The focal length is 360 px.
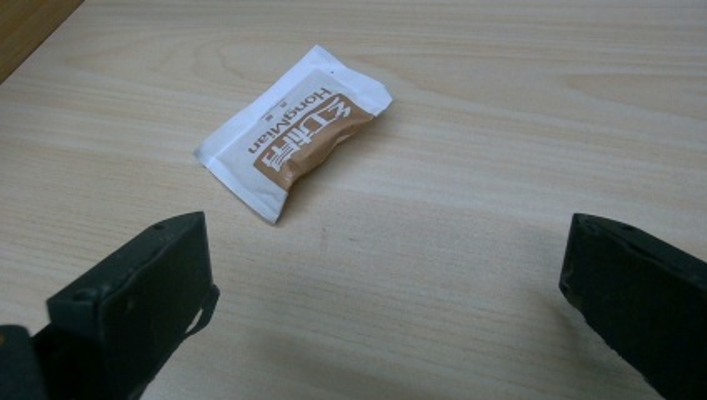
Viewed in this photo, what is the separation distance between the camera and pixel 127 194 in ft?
0.457

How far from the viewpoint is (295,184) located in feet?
0.433

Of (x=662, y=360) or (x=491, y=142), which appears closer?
(x=662, y=360)

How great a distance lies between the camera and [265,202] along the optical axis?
12.5cm

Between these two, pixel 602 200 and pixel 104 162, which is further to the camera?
pixel 104 162

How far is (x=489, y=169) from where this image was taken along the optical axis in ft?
0.412

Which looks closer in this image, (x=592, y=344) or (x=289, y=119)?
(x=592, y=344)

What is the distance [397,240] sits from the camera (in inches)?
4.56

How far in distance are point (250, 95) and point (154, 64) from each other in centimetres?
6.3

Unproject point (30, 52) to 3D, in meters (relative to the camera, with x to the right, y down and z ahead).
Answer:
(-0.178, -0.081, 0.199)

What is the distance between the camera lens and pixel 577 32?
15.5cm

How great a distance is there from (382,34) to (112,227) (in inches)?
5.52

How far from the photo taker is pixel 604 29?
0.154 m

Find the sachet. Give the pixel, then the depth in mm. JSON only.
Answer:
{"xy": [290, 140], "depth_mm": 126}

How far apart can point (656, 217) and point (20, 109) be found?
0.266 metres

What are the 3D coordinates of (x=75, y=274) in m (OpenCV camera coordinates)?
(-0.095, 0.026, 0.124)

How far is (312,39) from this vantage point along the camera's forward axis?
175 millimetres

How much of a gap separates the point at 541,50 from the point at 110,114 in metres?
0.192
